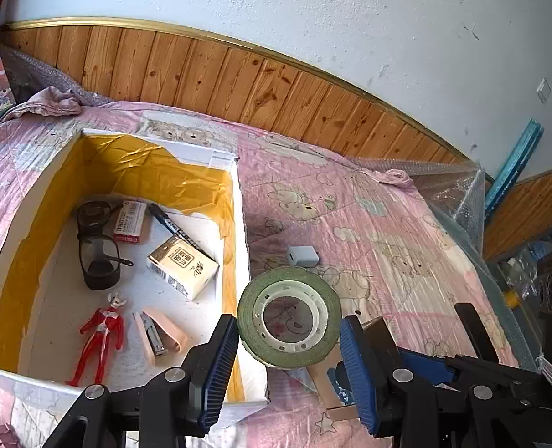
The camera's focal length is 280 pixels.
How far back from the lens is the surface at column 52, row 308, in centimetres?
about 23.0 cm

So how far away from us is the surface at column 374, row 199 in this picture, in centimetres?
about 73.9 cm

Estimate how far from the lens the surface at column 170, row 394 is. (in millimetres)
about 65 mm

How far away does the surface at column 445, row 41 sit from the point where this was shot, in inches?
about 22.5 in

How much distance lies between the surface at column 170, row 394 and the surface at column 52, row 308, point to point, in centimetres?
about 28.1 cm

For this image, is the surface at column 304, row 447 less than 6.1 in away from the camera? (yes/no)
no

